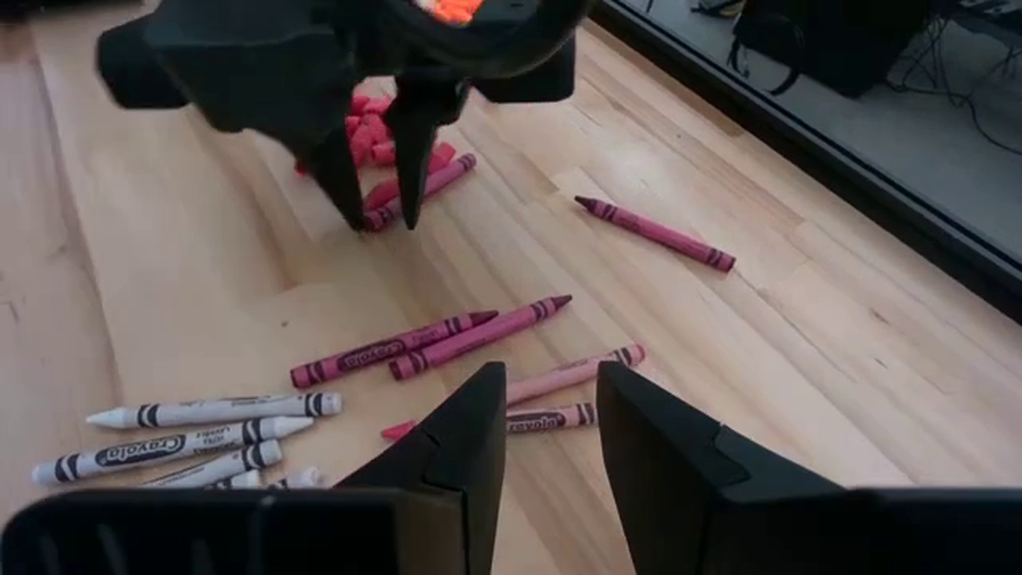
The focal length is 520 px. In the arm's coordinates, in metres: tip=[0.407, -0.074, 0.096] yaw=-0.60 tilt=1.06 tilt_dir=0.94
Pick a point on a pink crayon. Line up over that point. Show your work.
Pink crayon: pixel (527, 317)
Going straight down, the gripper lands at: (521, 521)
Error right in the picture ≈ 0.004 m
Error up in the picture ≈ 0.086 m
Picture right, in the arm's axes = (cos(yaw), sin(yaw)) = (cos(-0.60), sin(-0.60)) = (0.825, -0.565)
Picture up, in the arm's axes = (-sin(yaw), cos(yaw)) = (0.565, 0.825)
Move = error right × picture right + error up × picture up = 0.004 × (0.825, -0.565) + 0.086 × (0.565, 0.825) = (0.052, 0.069) m
New position = tip + move = (0.407, -0.074) + (0.052, 0.069) = (0.459, -0.005) m
Distance to move = √(0.052² + 0.069²) = 0.086 m
Lined up already (within 0.02 m)? 0.086 ≥ 0.02, so no
